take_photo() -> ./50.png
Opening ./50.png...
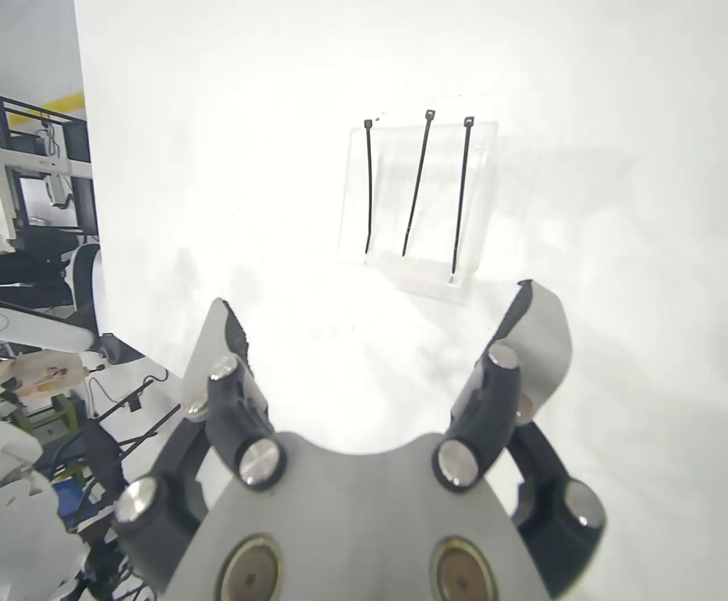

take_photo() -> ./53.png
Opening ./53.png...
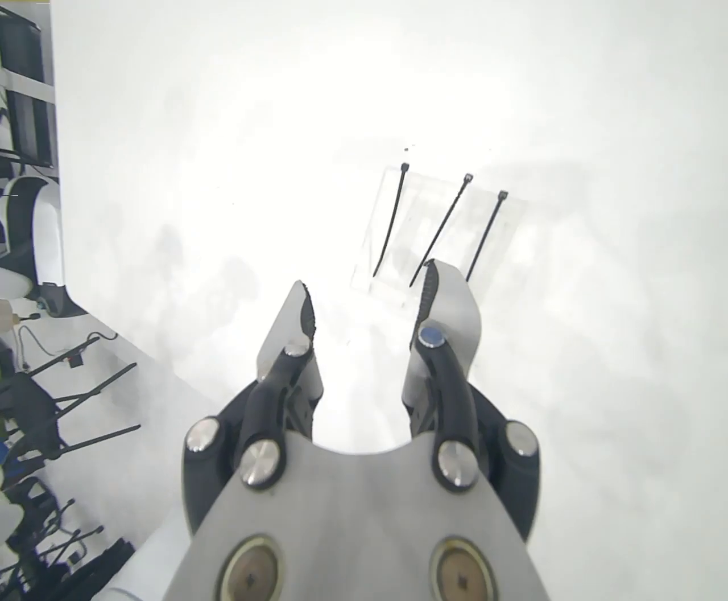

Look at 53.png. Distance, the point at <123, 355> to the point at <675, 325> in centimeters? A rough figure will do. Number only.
259

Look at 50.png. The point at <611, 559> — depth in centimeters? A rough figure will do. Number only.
18

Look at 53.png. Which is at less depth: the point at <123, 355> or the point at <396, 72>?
point at <396, 72>

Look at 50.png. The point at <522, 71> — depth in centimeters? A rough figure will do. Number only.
16

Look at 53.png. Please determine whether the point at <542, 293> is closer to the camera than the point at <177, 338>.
Yes

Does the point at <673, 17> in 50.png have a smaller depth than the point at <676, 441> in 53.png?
Yes

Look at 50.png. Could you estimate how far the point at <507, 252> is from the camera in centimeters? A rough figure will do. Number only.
18

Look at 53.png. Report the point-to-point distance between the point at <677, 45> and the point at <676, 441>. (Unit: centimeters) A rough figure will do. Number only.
25

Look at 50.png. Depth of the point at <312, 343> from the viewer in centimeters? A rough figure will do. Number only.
28

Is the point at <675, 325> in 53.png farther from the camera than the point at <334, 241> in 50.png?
No

